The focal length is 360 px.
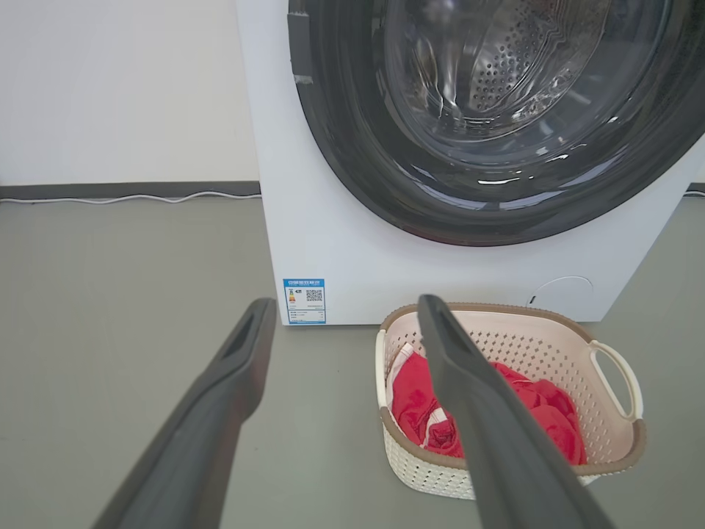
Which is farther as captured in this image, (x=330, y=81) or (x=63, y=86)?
(x=63, y=86)

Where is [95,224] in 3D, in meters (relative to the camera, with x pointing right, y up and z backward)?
(-0.652, 0.102, -0.914)

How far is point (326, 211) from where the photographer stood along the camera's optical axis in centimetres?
48.6

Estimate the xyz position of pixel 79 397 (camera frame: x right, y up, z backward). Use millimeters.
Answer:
(-400, -195, -511)

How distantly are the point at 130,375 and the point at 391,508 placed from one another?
43.0 cm

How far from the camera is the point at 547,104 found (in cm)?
44.2

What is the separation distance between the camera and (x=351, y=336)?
0.634 m

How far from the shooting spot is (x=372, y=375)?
1.880 feet

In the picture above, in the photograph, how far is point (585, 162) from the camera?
445 millimetres

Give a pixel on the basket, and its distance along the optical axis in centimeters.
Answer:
(545, 341), 50.7 centimeters

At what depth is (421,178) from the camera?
44.8 centimetres

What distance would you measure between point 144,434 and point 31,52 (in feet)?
2.830

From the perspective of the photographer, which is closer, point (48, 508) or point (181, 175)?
point (48, 508)

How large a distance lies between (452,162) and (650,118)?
0.224m

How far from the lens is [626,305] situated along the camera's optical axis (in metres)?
0.719

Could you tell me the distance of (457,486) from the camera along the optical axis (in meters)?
0.385

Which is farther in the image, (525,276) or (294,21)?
(525,276)

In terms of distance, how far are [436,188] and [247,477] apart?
433 millimetres
